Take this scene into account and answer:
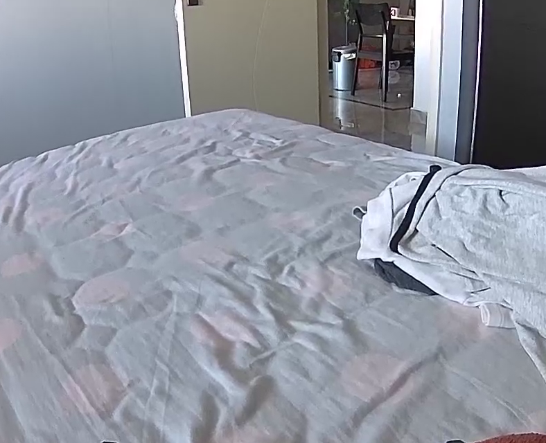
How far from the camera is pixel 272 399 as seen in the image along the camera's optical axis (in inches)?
17.44

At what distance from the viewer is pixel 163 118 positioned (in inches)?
89.56

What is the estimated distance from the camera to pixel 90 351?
0.517 meters

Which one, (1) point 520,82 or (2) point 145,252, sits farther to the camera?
(1) point 520,82

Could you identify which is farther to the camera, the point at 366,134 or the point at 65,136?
the point at 366,134

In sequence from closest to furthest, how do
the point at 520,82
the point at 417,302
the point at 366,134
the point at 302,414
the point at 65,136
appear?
the point at 302,414
the point at 417,302
the point at 520,82
the point at 65,136
the point at 366,134

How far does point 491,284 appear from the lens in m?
0.555

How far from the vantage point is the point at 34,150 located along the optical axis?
200.7 cm

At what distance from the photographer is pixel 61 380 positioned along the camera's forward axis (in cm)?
47.5

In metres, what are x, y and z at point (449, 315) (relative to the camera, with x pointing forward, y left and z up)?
(0.552, -0.199, -0.101)

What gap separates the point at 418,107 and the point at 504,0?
1821 millimetres

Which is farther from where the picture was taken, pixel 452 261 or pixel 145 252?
pixel 145 252

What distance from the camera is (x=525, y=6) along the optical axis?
1672mm

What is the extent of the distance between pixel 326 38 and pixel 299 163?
182.2 cm

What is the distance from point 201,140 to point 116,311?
2.474ft

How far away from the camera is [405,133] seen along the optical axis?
11.568ft

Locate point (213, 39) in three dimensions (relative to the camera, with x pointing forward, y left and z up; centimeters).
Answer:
(222.4, 26.3, 83.1)

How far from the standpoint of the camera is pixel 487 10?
1816 mm

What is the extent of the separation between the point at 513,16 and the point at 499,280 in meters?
1.605

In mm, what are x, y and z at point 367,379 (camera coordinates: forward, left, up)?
(462, -89, -146)

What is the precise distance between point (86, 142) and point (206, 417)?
1143 mm

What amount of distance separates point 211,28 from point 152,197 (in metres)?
1.529

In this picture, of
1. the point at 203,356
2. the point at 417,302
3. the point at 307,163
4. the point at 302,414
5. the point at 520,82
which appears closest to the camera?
the point at 302,414
